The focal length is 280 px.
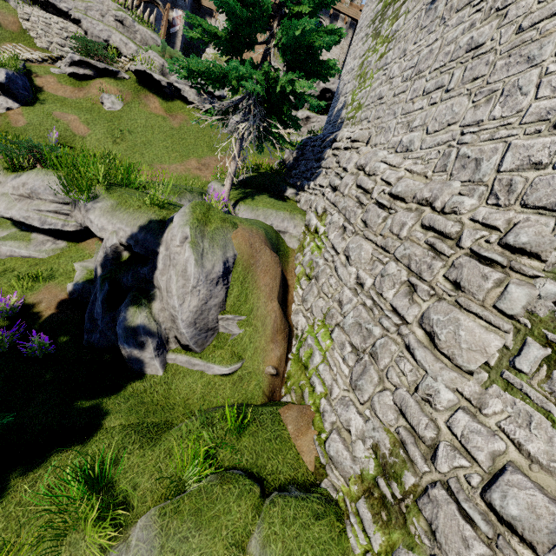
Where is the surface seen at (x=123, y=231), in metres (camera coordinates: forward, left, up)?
(6.27, 3.48, 1.05)

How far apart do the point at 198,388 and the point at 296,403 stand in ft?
6.69

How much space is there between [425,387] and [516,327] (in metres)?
1.23

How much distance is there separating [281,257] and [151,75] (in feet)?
50.8

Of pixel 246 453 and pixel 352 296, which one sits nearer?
pixel 246 453

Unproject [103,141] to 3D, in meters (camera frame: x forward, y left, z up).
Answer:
(14.20, 8.89, 6.99)

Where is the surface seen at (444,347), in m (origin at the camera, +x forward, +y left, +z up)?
(3.46, -2.07, -0.87)

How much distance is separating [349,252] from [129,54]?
2487 cm

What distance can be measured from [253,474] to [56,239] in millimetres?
7961

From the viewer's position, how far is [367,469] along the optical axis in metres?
3.83

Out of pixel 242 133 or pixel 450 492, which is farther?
pixel 242 133

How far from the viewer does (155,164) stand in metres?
14.3

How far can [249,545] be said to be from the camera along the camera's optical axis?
3.41 meters

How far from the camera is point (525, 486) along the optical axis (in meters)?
2.40

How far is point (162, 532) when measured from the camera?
3.49m

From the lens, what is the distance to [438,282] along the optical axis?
3855 millimetres

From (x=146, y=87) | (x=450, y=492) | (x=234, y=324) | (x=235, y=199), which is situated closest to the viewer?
(x=450, y=492)

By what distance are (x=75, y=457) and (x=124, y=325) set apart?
211 cm

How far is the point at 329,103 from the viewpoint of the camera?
2158 centimetres

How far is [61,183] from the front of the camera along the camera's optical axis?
6.93 meters

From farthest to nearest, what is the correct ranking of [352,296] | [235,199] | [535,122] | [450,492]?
[235,199], [352,296], [535,122], [450,492]

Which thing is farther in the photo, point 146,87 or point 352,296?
point 146,87

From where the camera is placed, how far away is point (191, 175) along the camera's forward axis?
14523 millimetres
